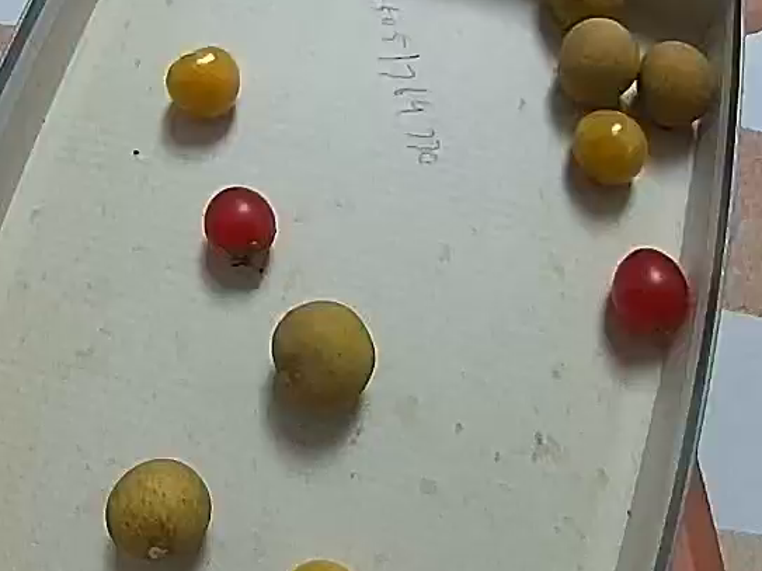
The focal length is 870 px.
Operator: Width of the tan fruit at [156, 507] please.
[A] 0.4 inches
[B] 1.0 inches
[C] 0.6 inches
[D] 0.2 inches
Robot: B
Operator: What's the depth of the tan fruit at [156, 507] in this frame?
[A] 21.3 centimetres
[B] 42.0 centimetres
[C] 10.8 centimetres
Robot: A
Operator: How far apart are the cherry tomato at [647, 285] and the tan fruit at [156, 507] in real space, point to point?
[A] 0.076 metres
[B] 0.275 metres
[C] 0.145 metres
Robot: C
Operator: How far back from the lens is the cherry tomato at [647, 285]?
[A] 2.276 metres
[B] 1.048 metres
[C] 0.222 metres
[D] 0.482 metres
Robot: C
